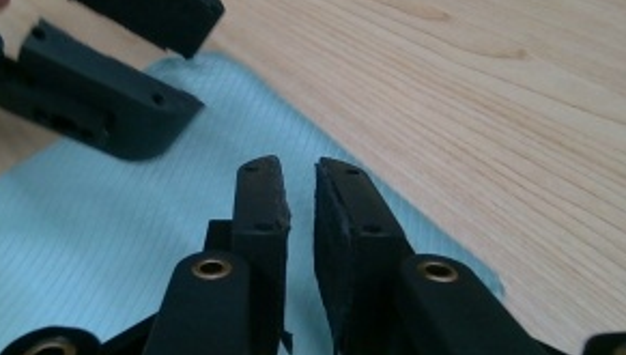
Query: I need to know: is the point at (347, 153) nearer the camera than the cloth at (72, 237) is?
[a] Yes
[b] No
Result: [b] No
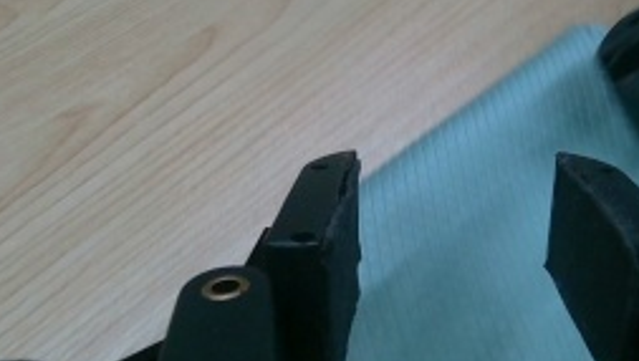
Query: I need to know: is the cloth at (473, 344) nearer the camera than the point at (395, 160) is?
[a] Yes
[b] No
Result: [a] Yes
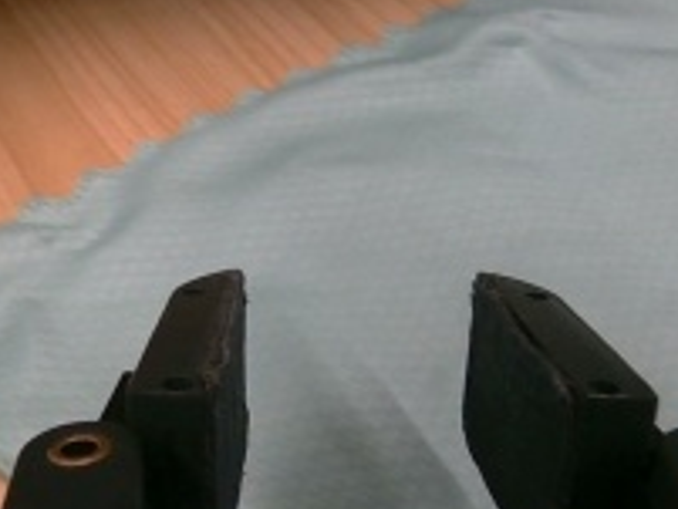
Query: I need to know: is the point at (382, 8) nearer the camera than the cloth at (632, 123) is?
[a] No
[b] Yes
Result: [a] No
